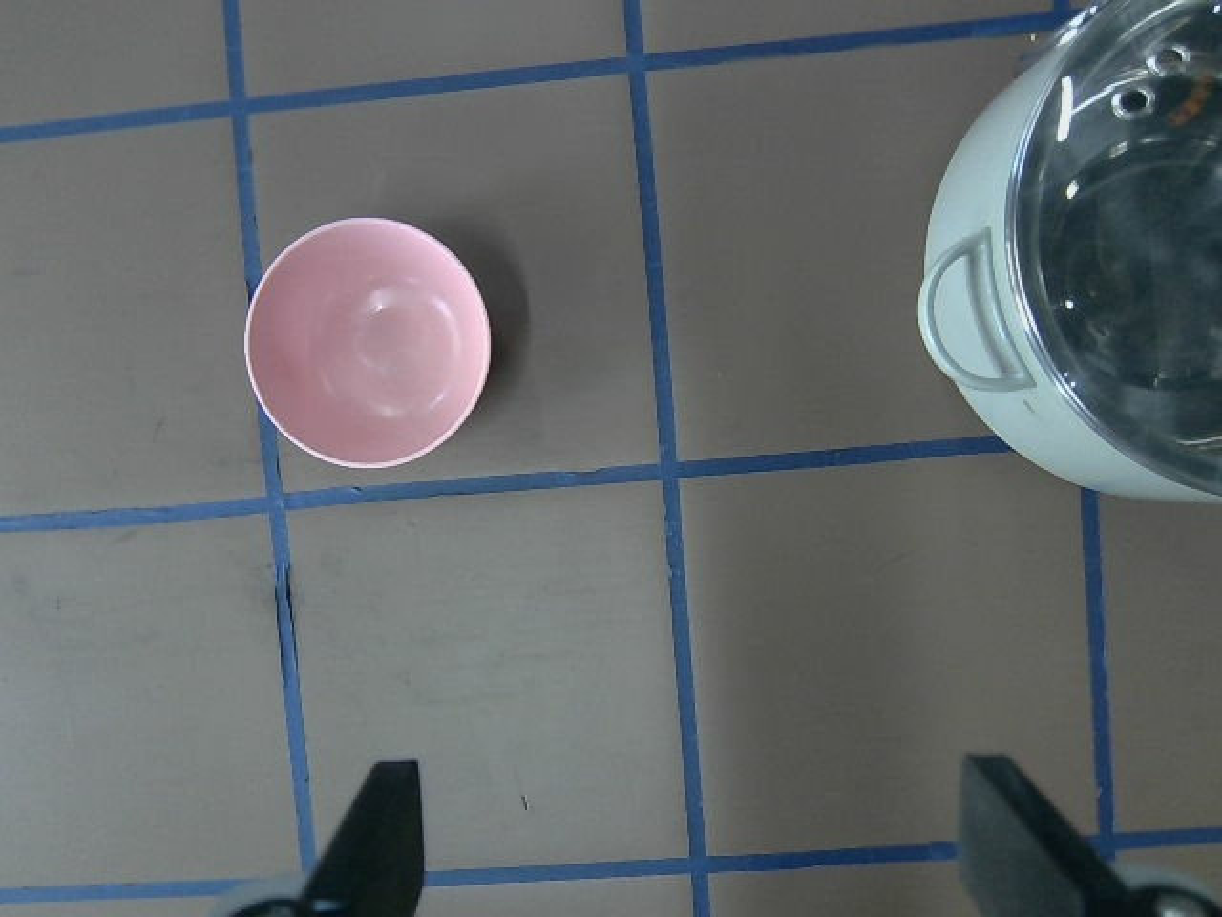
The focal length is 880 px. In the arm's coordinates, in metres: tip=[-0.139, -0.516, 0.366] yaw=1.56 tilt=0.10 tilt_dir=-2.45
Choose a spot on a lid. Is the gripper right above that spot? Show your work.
Lid: pixel (1117, 180)
Spot straight below the gripper: (678, 540)
Offset right in the picture: about 0.231 m
Offset up in the picture: about 0.195 m
Picture right, in the arm's axes = (cos(yaw), sin(yaw)) = (cos(1.56), sin(1.56)) = (0.011, 1.000)
Picture up, in the arm's axes = (-sin(yaw), cos(yaw)) = (-1.000, 0.011)
Move = offset right * picture right + offset up * picture up = 0.231 * (0.011, 1.000) + 0.195 * (-1.000, 0.011) = (-0.192, 0.233) m
Goal = tip + move = (-0.139, -0.516) + (-0.192, 0.233) = (-0.331, -0.283) m
Length of the move = sqrt((-0.192)^2 + 0.233^2) = 0.302 m
Lined up (within 0.02 m)? 0.302 >= 0.02, so no
